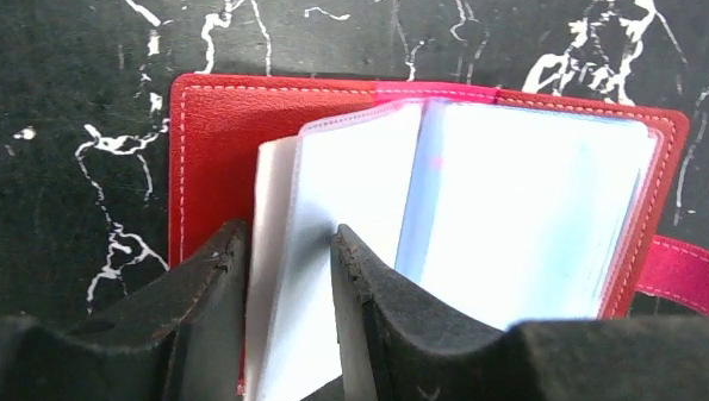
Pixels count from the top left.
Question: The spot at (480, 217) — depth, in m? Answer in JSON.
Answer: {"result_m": 0.16}

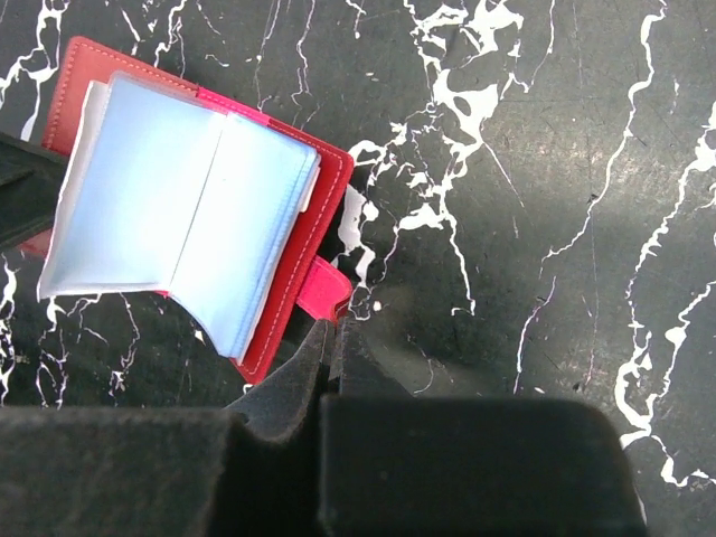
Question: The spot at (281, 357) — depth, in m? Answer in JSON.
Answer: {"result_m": 0.24}

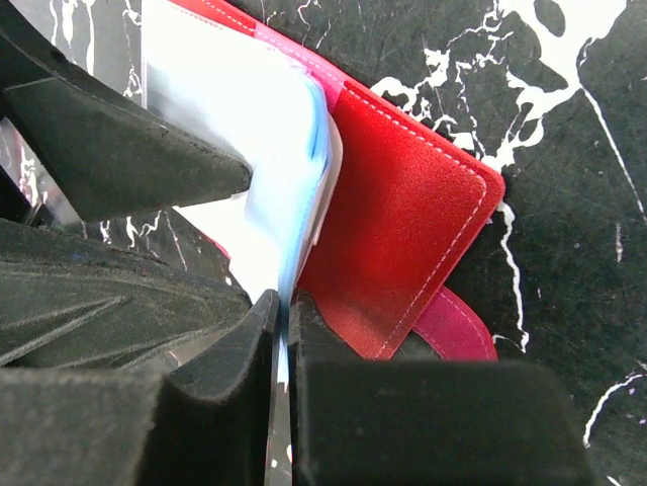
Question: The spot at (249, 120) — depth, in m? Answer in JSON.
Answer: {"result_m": 0.16}

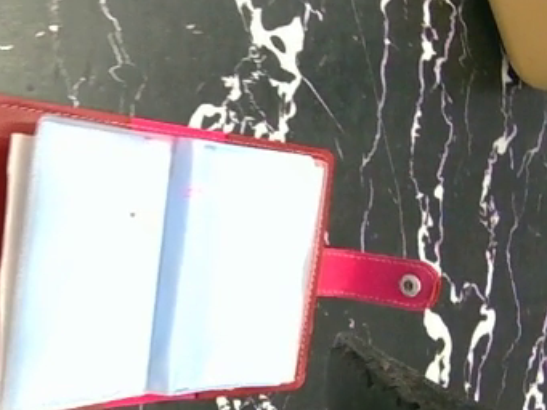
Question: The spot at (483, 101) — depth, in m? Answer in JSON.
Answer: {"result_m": 0.38}

